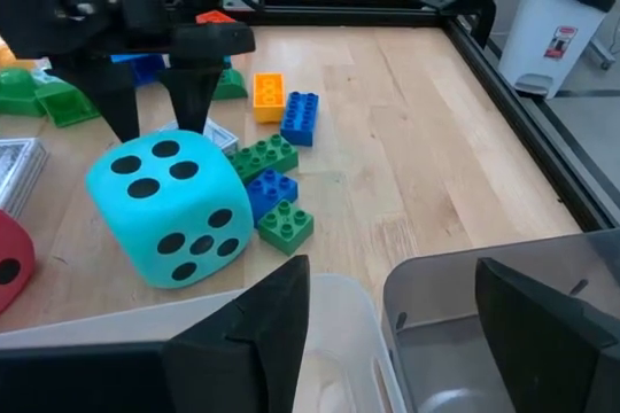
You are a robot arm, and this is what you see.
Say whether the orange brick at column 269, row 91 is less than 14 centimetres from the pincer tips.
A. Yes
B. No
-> B.
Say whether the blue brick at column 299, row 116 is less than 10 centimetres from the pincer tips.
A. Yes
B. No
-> B.
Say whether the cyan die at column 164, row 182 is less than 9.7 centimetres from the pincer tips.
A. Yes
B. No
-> B.
